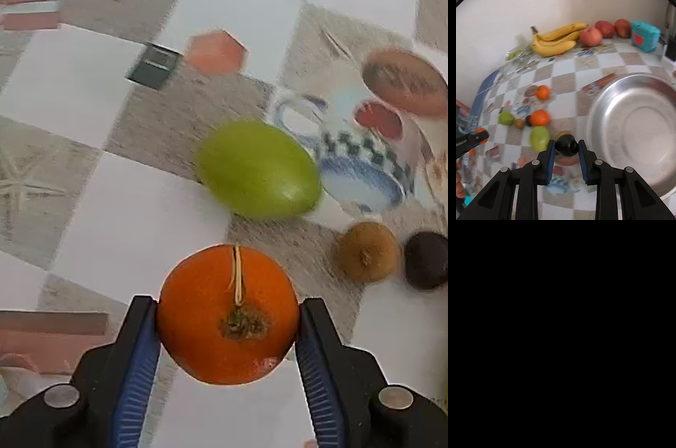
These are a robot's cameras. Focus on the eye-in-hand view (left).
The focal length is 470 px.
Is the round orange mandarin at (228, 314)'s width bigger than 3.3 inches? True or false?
false
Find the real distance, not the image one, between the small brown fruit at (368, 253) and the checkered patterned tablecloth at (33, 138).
6 inches
